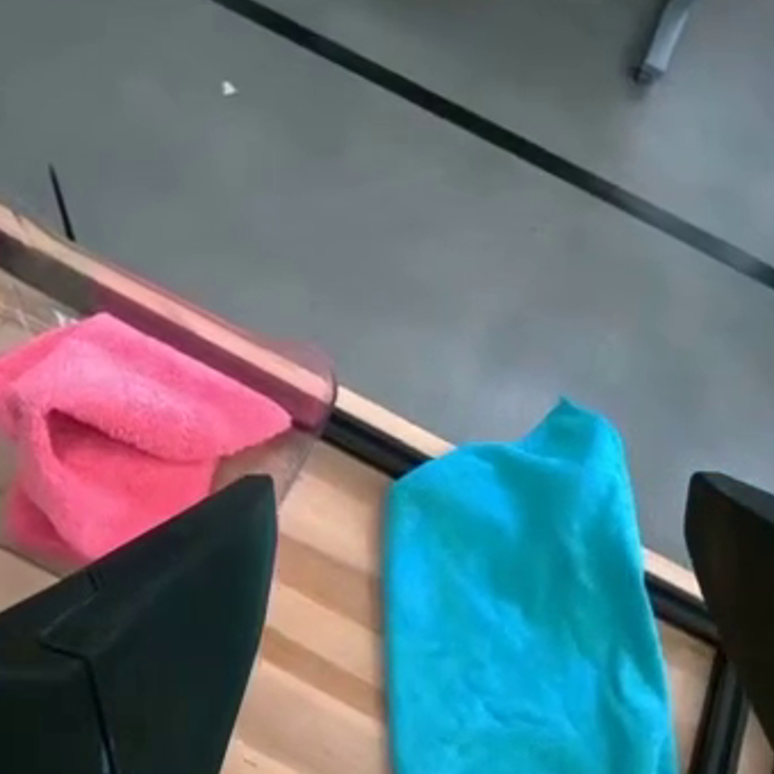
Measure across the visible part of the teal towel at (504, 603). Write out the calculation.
Physical span: about 16.4 cm
Edges: (386, 615), (642, 591)
Span in the image = sqrt((642 - 386)^2 + (615 - 591)^2) = 257 px
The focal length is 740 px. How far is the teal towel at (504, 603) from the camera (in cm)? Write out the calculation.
Distance from the camera = focal length * physical span / span in the image = 740 * 16.4 / 257 = 47.2 cm
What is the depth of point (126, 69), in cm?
178.5
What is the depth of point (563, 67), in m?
2.123
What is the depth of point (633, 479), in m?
1.548
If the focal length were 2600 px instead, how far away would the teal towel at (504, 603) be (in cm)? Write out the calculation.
Distance from the camera = focal length * physical span / span in the image = 2600 * 16.4 / 257 = 165.9 cm
